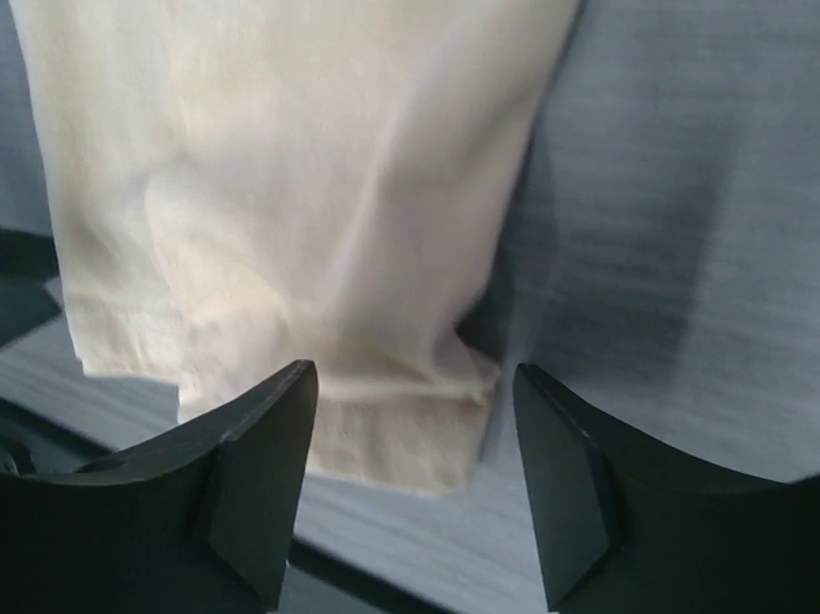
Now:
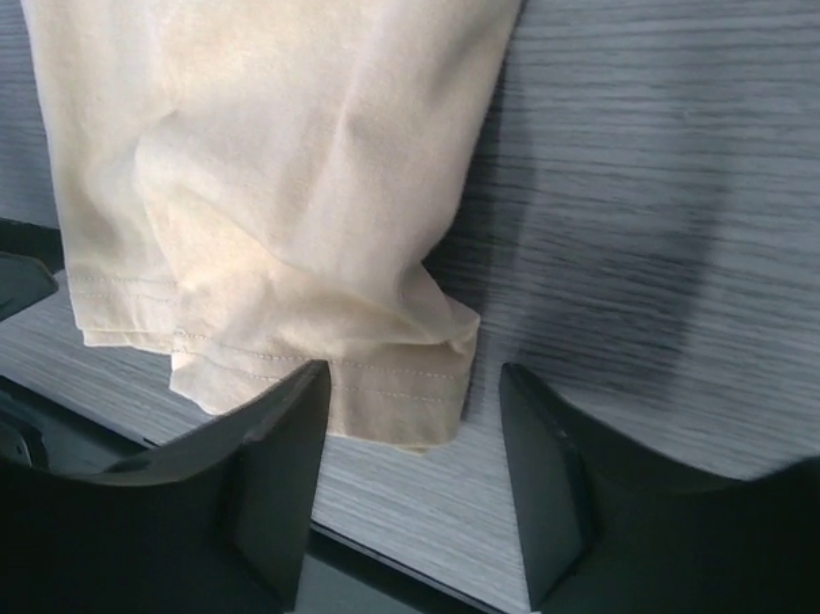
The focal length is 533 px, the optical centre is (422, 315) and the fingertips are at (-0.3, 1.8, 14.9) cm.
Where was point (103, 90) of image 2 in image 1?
[106, 122]
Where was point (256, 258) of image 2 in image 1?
[272, 302]
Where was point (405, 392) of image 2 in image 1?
[424, 438]
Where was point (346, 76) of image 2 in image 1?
[374, 136]
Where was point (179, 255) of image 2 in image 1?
[188, 292]
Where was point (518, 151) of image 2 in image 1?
[541, 212]
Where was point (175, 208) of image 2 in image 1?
[185, 246]
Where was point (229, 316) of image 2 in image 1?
[241, 355]
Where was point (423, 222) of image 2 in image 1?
[452, 289]
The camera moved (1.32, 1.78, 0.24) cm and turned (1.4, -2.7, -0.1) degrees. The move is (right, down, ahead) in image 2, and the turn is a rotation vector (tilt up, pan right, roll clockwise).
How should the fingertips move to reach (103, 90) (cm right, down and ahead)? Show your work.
Match in image 1: (106, 122)
Lens distortion: small
Corrected for the turn = (106, 122) rotated by (-1.4, 2.7, 0.1) degrees = (142, 141)
Disparity in y = 141 − 90 = 51 px
Pixels from centre = 141 − 315 = -174 px
Depth = (focal length × move down − pixels from centre × move ahead) / disparity = (533 × 1.78 − (-174) × 0.24) / 51 = (948.74 − (-41.76)) / 51 = 990.5 / 51 = 19.4 cm
Right of the camera ≈ -11.8 cm
Down from the camera ≈ -8.3 cm
Offset = (right, down, depth) − fingertips = (-11.8, -8.3, 19.4) − (-0.3, 1.8, 14.9) = (-11.5, -10.1, 4.5) cm
Between the fingers? no
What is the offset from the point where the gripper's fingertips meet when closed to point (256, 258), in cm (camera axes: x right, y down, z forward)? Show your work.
Match in image 1: (272, 302)
Lens distortion: small
Corrected for the turn = (272, 302) rotated by (-1.4, 2.7, 0.1) degrees = (299, 315)
Disparity in y = 315 − 258 = 57 px
Pixels from centre = 315 − 315 = 0 px
Depth = (focal length × move down − pixels from centre × move ahead) / disparity = (533 × 1.78 − 0 × 0.24) / 57 = (948.74 − 0) / 57 = 948.74 / 57 = 16.6 cm
Right of the camera = (x − centre x) × depth / focal length = (256 − 422) × 16.6 / 533 = -5.2 cm
Down from the camera = (y − centre y) × depth / focal length = (258 − 315) × 16.6 / 533 = -1.8 cm
Offset = (right, down, depth) − fingertips = (-5.2, -1.8, 16.6) − (-0.3, 1.8, 14.9) = (-4.9, -3.6, 1.7) cm
Between the fingers? no
